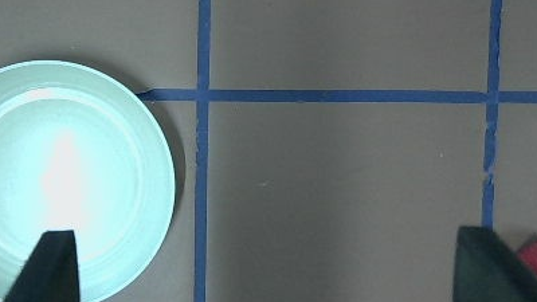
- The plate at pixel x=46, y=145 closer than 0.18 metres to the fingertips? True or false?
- False
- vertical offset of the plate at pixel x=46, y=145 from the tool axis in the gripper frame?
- Down by 0.077 metres
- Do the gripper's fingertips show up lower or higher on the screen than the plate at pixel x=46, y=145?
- Lower
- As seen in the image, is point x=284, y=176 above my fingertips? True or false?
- True
